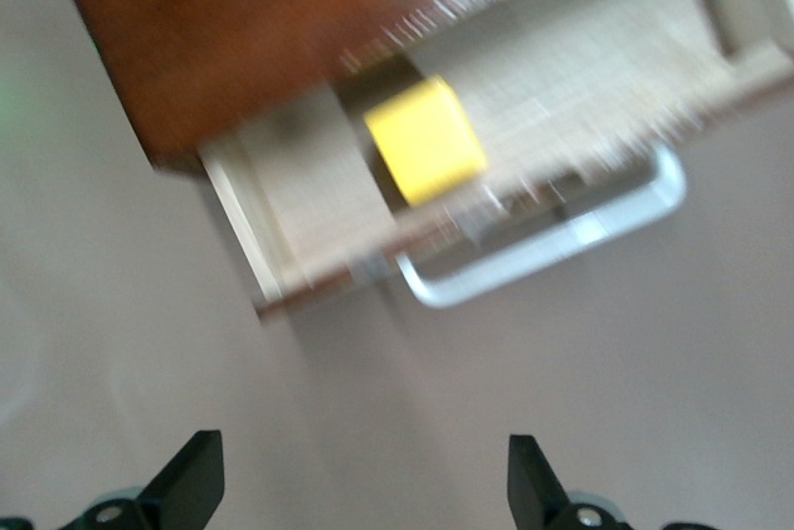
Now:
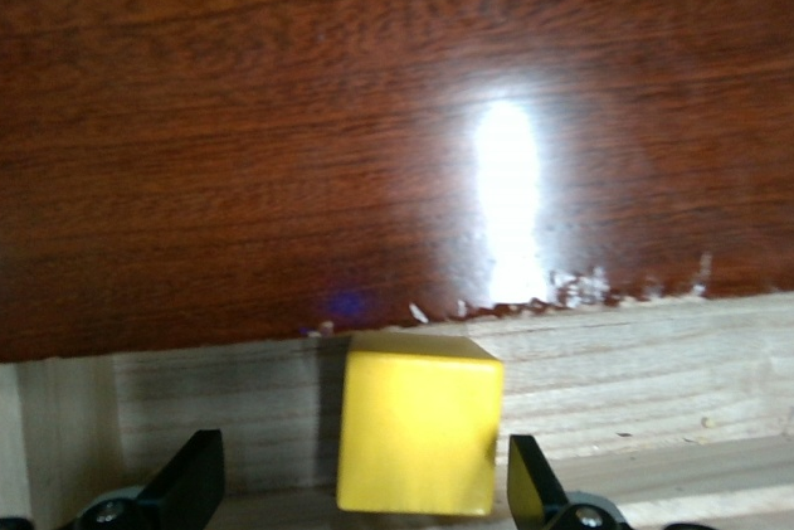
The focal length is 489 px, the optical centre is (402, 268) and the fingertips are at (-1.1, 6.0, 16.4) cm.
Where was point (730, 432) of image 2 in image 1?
[662, 106]
